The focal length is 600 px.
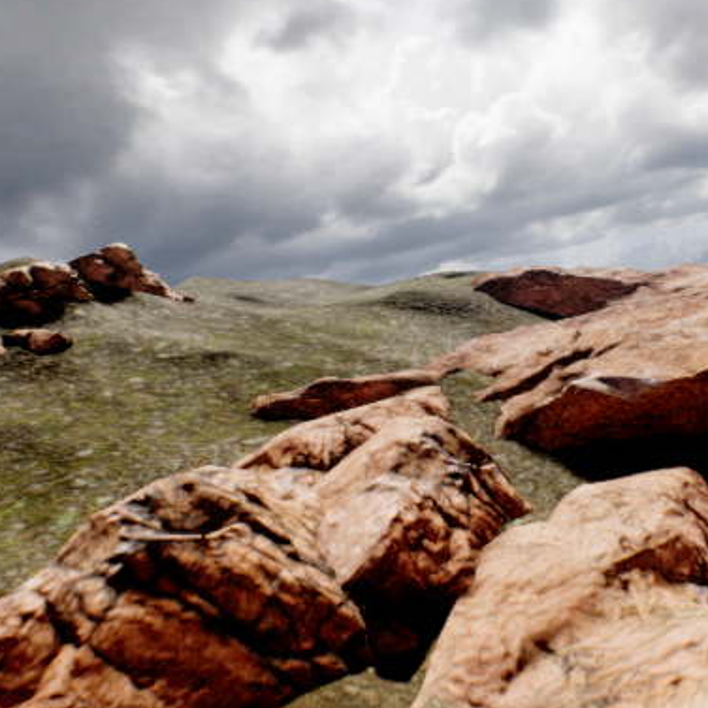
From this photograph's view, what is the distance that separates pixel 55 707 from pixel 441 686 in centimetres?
1430

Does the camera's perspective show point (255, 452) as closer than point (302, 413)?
Yes

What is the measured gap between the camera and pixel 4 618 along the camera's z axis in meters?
26.6

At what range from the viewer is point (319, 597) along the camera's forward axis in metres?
29.7

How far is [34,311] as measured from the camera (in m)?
71.3

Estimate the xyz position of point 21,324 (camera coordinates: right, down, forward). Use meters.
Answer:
(-34.99, -3.49, 70.72)

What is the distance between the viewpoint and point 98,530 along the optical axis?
30.4 meters

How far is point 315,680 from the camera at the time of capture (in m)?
27.6

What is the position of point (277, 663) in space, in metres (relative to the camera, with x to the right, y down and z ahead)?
(-2.96, 13.00, 27.48)

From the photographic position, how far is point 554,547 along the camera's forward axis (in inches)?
1262

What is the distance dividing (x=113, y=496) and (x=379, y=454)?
57.3 ft

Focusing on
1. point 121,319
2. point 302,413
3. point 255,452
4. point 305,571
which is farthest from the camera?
point 121,319

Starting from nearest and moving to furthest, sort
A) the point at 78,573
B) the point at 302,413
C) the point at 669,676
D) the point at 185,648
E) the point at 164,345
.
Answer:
the point at 669,676
the point at 185,648
the point at 78,573
the point at 302,413
the point at 164,345

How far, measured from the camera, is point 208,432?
52.5 m

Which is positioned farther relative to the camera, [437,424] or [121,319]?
[121,319]

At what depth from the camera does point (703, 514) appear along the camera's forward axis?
118 ft

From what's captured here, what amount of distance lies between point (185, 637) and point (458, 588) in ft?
42.6

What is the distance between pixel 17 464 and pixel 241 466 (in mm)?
15409

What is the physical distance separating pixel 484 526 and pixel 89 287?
6282cm

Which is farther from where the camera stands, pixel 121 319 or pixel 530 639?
pixel 121 319

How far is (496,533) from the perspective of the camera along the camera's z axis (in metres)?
35.4

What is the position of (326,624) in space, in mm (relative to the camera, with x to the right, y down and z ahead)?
(-987, 12195, 29048)

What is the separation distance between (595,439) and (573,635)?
23738mm
